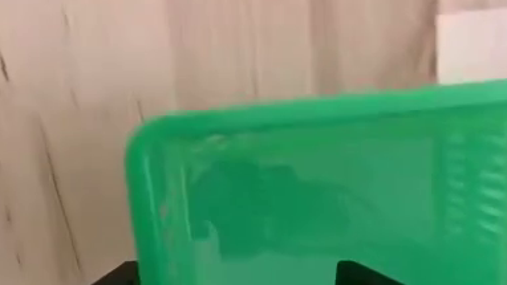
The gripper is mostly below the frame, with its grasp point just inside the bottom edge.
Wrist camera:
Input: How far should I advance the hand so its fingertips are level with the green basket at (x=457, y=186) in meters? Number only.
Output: 0.048
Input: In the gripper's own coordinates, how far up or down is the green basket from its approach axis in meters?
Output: 0.009 up
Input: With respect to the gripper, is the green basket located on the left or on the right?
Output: right
